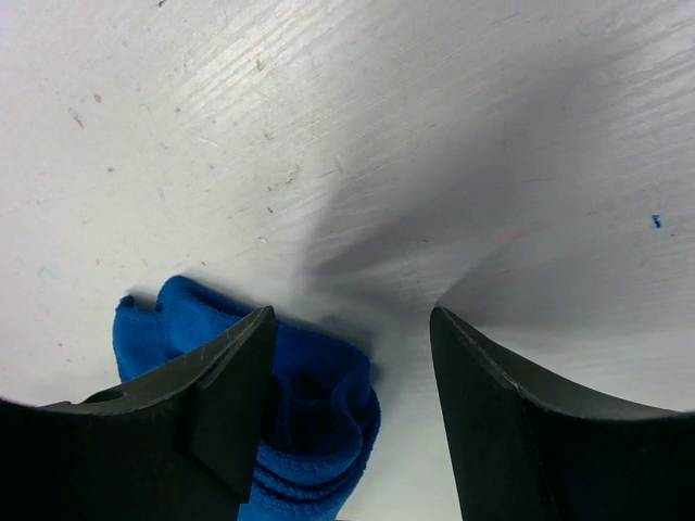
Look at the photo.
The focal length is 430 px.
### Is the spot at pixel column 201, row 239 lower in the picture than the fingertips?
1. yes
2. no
2.

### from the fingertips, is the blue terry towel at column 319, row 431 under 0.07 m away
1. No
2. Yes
2.

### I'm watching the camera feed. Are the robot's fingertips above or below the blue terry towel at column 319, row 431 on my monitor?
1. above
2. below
1.

